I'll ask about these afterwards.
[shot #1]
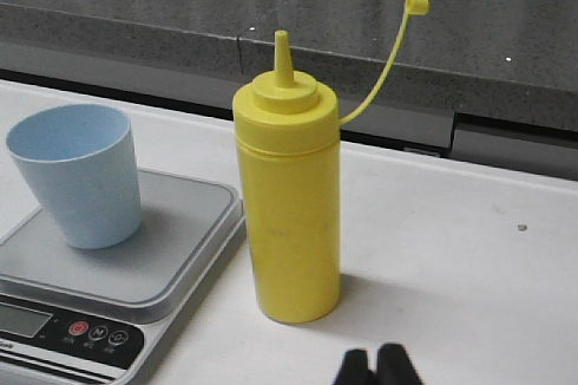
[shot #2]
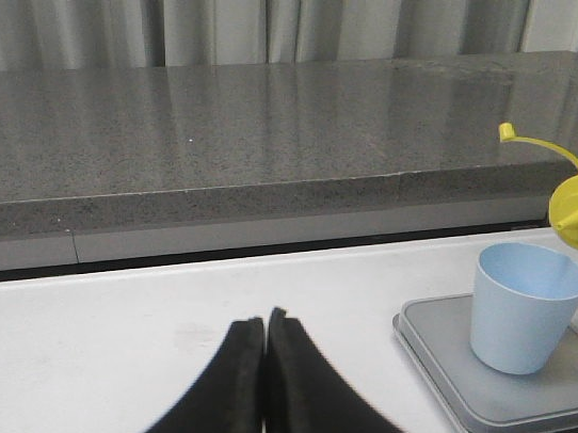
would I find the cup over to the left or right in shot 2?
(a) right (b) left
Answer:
a
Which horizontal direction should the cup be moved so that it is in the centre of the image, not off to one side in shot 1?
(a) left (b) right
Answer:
b
